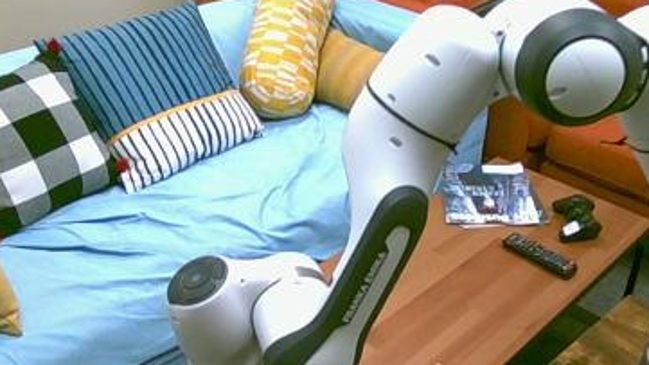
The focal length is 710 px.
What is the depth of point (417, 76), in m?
0.663
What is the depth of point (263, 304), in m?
0.767
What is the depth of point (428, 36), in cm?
66.0
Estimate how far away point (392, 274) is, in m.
0.709
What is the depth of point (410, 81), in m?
0.667
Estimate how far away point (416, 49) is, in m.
0.665
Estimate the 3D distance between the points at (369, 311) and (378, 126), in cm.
18.5
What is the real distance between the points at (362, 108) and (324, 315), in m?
0.207
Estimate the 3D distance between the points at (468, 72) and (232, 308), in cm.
33.9
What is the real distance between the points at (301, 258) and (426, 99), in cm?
24.7
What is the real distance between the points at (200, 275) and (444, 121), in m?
0.300
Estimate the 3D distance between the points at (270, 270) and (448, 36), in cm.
31.1
